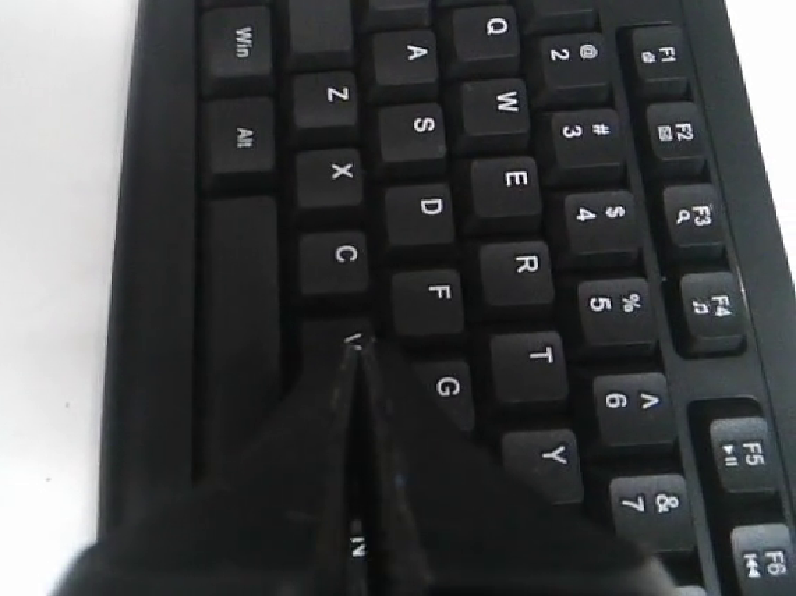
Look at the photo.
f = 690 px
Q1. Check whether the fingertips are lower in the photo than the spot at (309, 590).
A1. No.

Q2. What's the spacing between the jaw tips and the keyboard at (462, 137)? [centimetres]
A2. Estimated at 6.8cm.

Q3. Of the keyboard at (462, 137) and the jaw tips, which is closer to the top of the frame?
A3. The keyboard at (462, 137) is nearer the top of the frame than the jaw tips.

